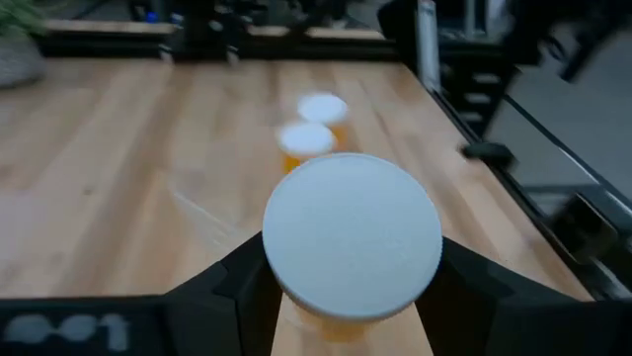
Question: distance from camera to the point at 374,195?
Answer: 0.086 m.

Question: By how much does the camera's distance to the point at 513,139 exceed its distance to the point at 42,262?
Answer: 1.812 m.

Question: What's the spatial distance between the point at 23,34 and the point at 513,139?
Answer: 2.329 m.

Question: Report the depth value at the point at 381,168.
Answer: 0.091 m.

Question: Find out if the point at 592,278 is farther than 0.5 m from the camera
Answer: No.

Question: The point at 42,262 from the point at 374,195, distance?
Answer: 0.281 m.

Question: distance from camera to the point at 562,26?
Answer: 0.573 m.

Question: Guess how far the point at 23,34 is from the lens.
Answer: 0.407 m.

